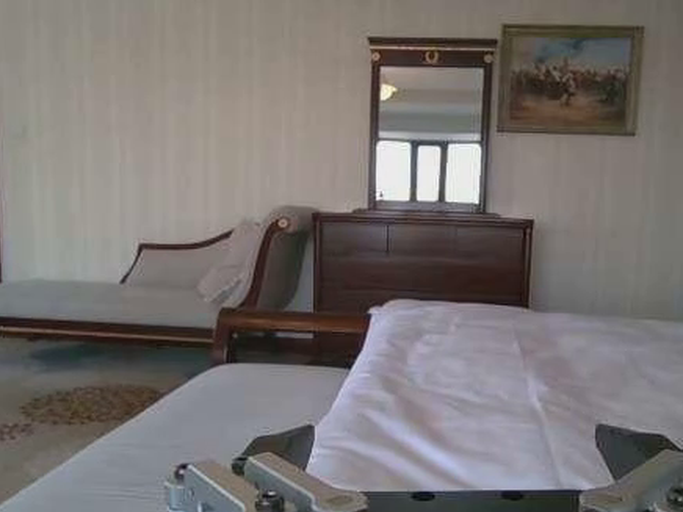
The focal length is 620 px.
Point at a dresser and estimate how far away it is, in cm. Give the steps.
Location: (376, 257)
Edge pixels: (315, 261), (530, 261)
Apparent size = 530 - 315 = 215 px
Real size ≈ 112.4 cm
Distance from the camera = focal length · real size / apparent size = 620 · 112.4 / 215 = 324.1 cm
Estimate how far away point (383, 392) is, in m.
0.927
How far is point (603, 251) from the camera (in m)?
3.655
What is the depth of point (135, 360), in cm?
336.2
